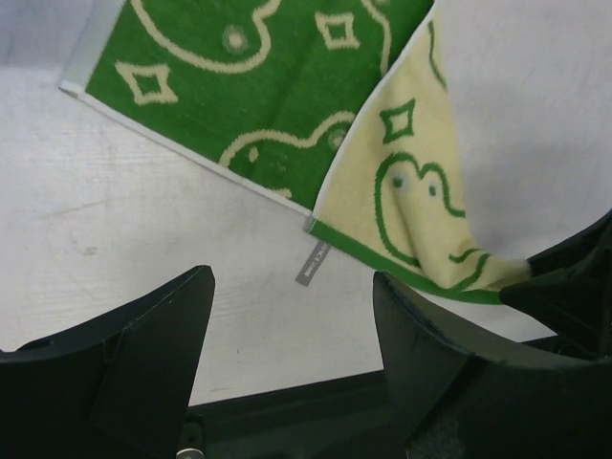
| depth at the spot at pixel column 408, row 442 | 0.10 m |
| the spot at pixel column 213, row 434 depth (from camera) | 0.32 m |
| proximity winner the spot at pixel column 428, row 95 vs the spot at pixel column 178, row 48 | The spot at pixel column 178, row 48 |
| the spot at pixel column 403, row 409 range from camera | 0.10 m |
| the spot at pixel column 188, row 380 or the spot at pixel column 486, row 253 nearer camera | The spot at pixel column 188, row 380 |
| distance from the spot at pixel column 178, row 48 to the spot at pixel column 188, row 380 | 0.26 m |
